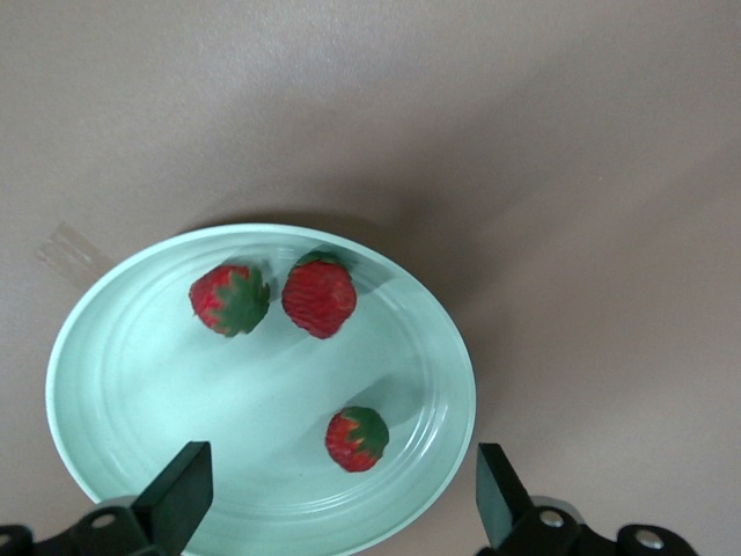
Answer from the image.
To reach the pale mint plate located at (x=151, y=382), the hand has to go left.
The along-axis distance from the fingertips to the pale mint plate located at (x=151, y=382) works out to 0.059 m.
